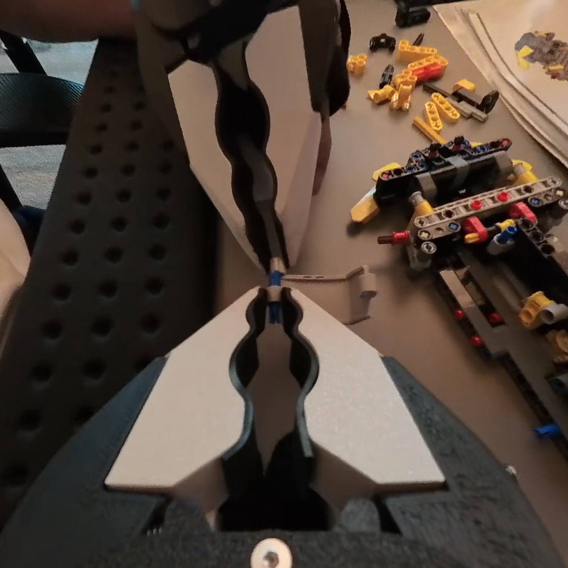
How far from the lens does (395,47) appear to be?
0.328m

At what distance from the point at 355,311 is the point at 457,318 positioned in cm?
6.7

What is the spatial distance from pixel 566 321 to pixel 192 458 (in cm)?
17.7

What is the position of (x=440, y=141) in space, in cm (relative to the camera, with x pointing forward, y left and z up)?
(25.5, -10.9, 9.6)

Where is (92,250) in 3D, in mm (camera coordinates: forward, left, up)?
(186, 103, 16)

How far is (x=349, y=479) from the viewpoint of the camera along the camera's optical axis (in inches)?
2.41

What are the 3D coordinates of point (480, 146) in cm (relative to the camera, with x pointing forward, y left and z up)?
(22.1, -11.8, 8.0)

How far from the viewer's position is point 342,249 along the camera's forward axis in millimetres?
210

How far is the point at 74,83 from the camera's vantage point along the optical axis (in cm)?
35.0

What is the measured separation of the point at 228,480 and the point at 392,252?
0.565 feet

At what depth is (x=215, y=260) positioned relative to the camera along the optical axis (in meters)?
0.207

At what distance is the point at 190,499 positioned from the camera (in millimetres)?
59

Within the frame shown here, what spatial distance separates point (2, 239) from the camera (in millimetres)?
254

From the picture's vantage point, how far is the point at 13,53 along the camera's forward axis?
51.6cm

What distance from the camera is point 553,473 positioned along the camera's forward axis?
141 mm

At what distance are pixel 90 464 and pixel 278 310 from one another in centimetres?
9.6
